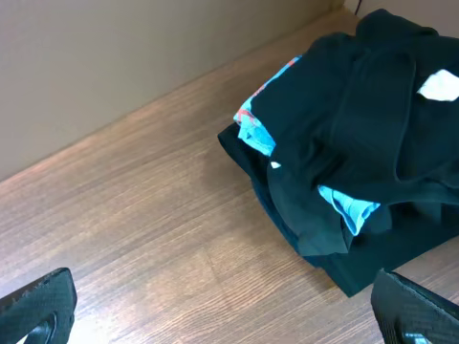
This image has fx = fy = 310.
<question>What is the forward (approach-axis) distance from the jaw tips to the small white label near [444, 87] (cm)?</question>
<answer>20.1 cm</answer>
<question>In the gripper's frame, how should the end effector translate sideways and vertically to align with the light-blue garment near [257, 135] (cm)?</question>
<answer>right 3.3 cm, then down 5.5 cm</answer>
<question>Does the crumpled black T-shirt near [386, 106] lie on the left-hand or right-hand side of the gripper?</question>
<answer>right</answer>
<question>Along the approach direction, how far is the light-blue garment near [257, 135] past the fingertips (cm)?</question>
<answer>31.8 cm</answer>
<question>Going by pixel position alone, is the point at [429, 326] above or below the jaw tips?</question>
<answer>below</answer>
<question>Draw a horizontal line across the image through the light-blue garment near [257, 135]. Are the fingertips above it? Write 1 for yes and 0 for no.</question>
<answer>0</answer>
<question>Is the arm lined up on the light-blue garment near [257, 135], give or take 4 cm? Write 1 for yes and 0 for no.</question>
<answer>0</answer>
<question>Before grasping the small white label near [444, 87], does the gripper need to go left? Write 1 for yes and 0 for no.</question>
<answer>0</answer>
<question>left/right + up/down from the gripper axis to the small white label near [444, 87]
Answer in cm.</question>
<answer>right 18.3 cm, then up 2.7 cm</answer>
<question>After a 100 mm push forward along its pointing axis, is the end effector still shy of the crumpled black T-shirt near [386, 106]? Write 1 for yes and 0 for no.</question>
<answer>1</answer>
